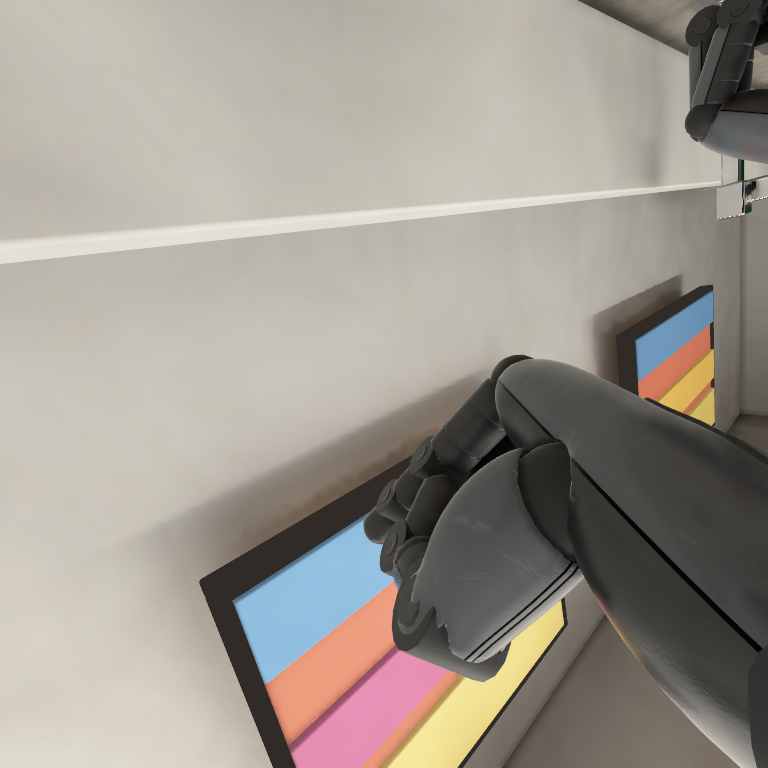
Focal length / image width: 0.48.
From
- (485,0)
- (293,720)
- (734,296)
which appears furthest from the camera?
(734,296)

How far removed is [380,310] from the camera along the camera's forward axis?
3.069ft

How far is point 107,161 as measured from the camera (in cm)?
25.6

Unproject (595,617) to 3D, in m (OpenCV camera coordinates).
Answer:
(0.972, 1.073, 1.798)

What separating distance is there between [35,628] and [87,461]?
0.250 m

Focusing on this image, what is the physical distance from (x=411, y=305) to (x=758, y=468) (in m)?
0.959

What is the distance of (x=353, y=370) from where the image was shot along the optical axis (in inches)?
35.36

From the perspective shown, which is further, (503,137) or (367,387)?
(367,387)

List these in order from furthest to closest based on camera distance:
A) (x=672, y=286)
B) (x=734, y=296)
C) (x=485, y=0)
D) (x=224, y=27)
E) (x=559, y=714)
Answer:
(x=734, y=296) > (x=672, y=286) > (x=559, y=714) > (x=485, y=0) > (x=224, y=27)

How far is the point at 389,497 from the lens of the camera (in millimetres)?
159

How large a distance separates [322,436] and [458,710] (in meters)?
0.758

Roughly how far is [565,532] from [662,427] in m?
0.026

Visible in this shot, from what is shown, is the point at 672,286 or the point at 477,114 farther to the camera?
the point at 672,286

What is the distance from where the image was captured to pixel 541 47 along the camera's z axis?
544mm

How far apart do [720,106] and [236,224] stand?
0.315m

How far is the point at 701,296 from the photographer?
198.3 centimetres

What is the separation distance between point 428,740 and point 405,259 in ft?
3.700

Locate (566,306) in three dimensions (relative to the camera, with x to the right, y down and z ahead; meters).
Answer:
(0.685, -0.291, 1.469)

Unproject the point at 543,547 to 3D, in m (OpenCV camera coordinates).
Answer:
(0.031, 0.032, 0.077)

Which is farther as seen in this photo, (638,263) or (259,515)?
(638,263)

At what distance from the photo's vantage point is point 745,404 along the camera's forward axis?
130.74 inches

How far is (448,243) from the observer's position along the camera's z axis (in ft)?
3.488

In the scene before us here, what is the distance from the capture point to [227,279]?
2.350 feet
